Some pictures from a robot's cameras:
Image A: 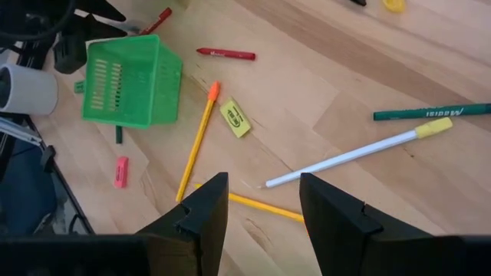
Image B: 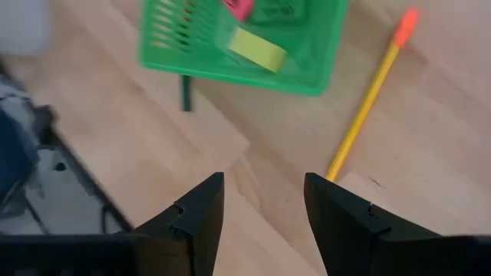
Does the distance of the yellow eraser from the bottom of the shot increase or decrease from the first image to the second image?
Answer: Increase.
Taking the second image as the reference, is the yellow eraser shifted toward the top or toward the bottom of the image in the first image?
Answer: Toward the bottom.
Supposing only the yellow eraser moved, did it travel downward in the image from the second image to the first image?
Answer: Yes.
